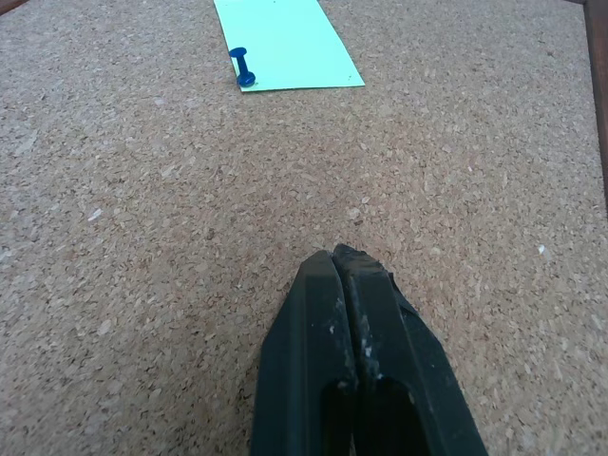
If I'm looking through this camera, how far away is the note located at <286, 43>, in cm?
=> 17.1 cm
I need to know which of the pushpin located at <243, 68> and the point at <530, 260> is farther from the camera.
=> the pushpin located at <243, 68>
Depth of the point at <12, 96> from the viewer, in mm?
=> 139 mm
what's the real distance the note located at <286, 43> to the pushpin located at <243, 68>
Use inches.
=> 1.5 in
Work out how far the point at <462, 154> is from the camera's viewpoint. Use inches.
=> 5.4 in
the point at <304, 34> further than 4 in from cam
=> yes
